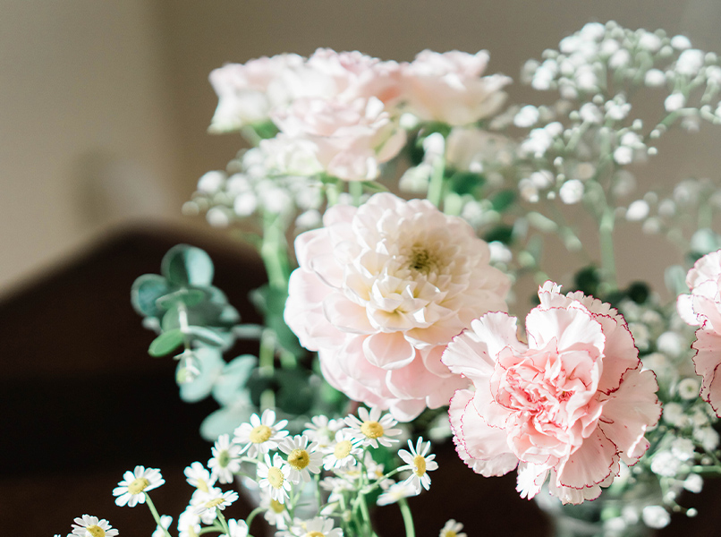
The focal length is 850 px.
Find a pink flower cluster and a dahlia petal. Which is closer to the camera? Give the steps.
Pink flower cluster: pixel (352, 102), depth ≈ 39.4 cm
Dahlia petal: pixel (388, 350), depth ≈ 33.3 cm
Comparison: 33.3 < 39.4
Answer: dahlia petal
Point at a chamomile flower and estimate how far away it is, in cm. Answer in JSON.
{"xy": [372, 427], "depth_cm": 32.0}
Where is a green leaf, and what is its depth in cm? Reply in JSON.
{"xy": [187, 267], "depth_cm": 41.3}
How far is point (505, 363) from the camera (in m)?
0.297
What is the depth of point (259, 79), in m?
0.425
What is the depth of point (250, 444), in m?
0.319
